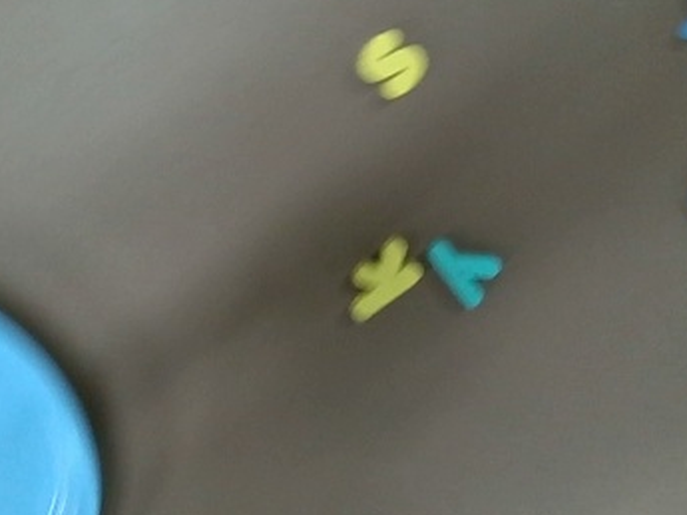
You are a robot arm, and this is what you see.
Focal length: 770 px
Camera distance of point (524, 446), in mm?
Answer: 378mm
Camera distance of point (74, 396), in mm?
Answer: 333mm
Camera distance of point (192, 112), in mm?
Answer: 313mm
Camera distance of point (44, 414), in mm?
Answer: 318mm
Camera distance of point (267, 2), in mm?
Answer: 308mm
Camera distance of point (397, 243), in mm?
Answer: 336mm
